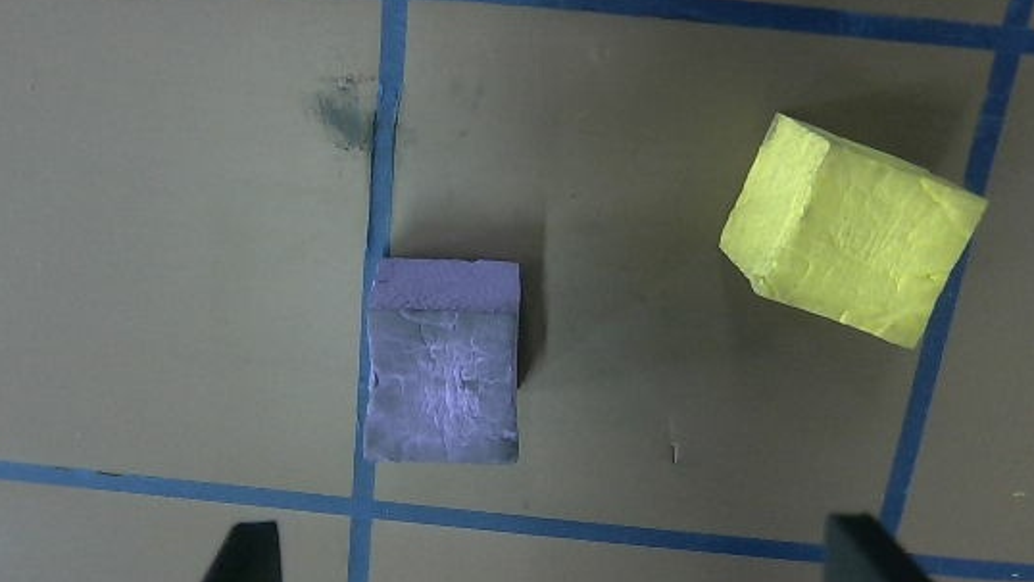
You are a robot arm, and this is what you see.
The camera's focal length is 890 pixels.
To fit around the purple block seen at (444,360), the fingers should spread 2 in.
In the real world, the longest dimension of the purple block seen at (444,360) is about 3 in.
Looking through the camera, the yellow block seen at (852,229) is about 12 in away.
